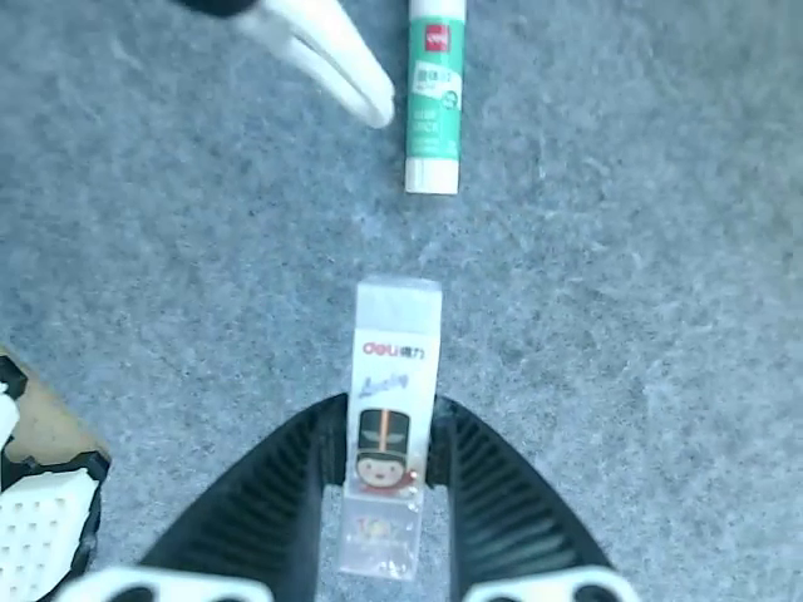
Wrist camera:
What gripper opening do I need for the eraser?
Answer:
17 mm
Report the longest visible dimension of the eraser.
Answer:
67 mm
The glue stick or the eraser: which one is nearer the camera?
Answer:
the eraser
